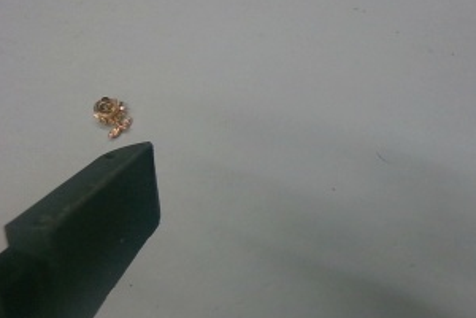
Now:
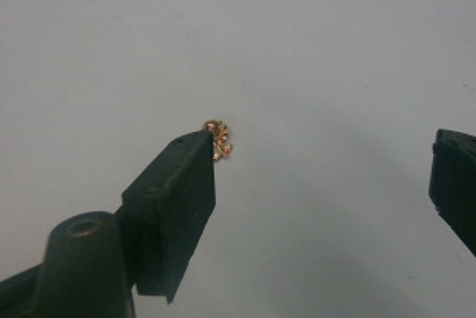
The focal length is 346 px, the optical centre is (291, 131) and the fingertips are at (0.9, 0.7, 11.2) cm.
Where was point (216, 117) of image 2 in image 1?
[111, 96]
